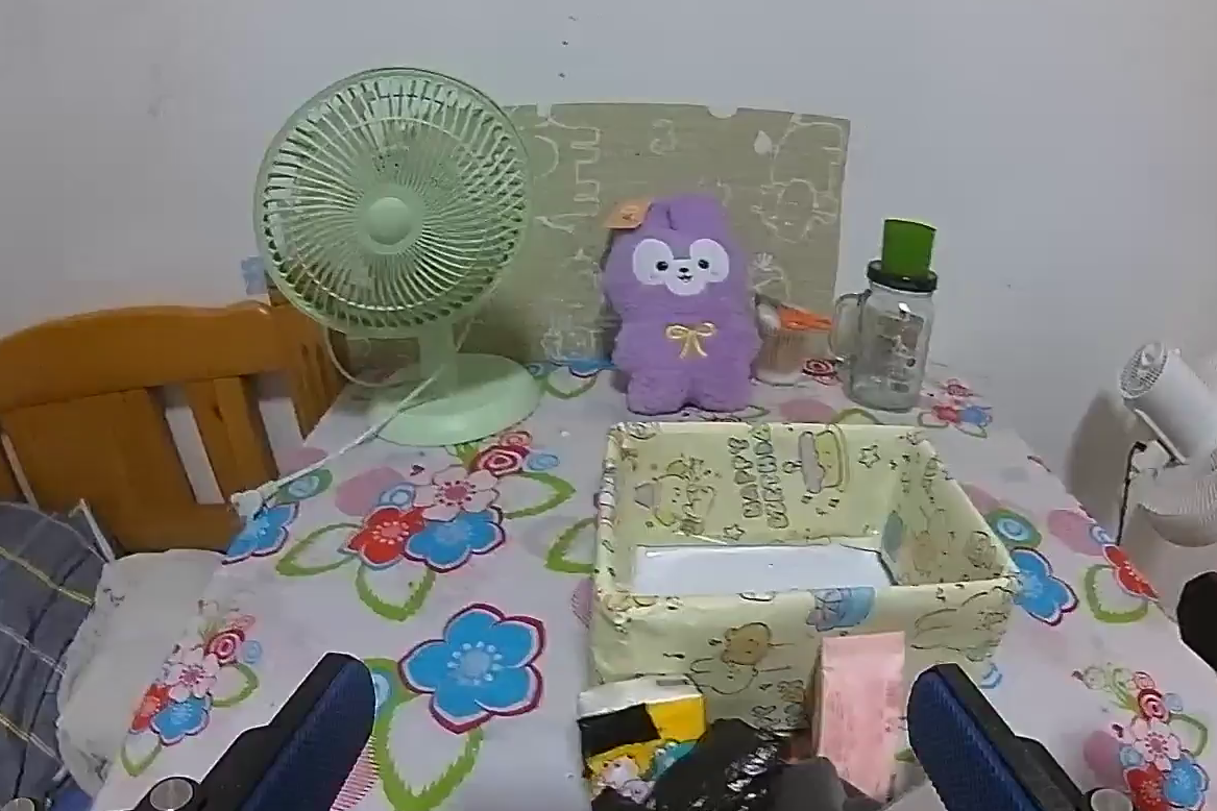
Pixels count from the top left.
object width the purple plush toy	0.126 m
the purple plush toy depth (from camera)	0.573 m
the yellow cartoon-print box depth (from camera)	0.389 m
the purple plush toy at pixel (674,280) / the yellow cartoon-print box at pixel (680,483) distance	0.260 m
